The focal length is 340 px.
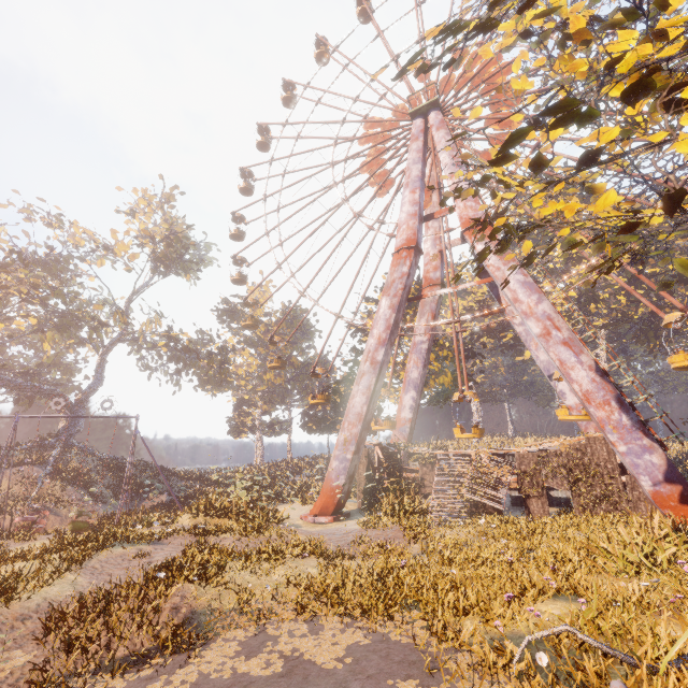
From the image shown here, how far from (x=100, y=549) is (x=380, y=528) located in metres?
10.5

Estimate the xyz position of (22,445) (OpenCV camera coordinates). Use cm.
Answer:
(-2803, 885, 2995)

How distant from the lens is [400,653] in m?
6.74

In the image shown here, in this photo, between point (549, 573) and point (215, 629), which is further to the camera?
point (549, 573)

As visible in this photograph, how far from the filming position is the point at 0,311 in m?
26.7

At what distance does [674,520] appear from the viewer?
10742 mm

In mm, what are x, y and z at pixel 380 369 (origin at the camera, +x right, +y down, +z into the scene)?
(2076, 1456, 19828)

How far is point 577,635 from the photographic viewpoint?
5.27 metres

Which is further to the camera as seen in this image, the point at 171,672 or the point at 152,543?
the point at 152,543

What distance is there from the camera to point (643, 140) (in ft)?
66.9

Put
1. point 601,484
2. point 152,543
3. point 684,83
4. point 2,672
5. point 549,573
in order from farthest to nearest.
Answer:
point 601,484 > point 152,543 > point 549,573 > point 2,672 > point 684,83

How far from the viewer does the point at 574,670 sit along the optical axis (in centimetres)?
545

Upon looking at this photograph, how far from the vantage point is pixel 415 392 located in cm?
2566

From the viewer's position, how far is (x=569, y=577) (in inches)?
352

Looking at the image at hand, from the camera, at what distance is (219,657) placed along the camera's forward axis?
6.74 meters

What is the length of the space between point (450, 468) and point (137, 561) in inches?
554

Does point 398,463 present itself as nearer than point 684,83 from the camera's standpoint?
No

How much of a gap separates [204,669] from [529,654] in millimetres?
5818

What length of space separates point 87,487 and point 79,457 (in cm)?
464

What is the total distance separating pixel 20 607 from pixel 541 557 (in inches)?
539

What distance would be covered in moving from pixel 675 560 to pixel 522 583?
15.1 feet

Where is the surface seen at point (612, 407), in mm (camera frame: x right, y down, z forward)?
(10593, 2526, 13586)

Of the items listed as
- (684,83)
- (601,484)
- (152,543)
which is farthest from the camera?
(601,484)
